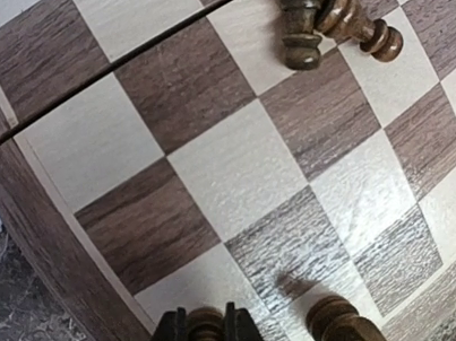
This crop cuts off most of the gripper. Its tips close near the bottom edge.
Prompt: Test item: indicate whether the tiny dark brown chessman seen at <351, 339> is located left or right of the gripper.
Response: right

Prompt: What is the depth gap between the gripper fingertips and the small pawn seen at <344, 19>, along the approach direction only? (in inches)
Response: 1.5 in

Prompt: How far laterally do the gripper fingers have to travel to be aligned with the small pawn seen at <344, 19>? (in inches)
Response: 1.5 in right

